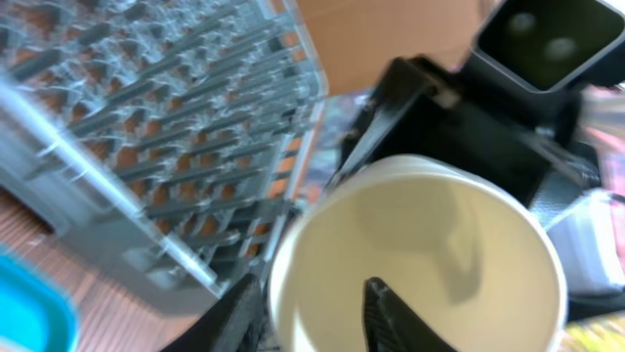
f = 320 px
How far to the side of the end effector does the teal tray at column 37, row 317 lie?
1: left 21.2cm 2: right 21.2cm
1: left 21.2cm
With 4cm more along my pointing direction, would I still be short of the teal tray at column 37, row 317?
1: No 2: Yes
2: Yes
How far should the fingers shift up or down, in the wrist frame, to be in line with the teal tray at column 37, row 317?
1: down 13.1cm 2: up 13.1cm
1: down 13.1cm
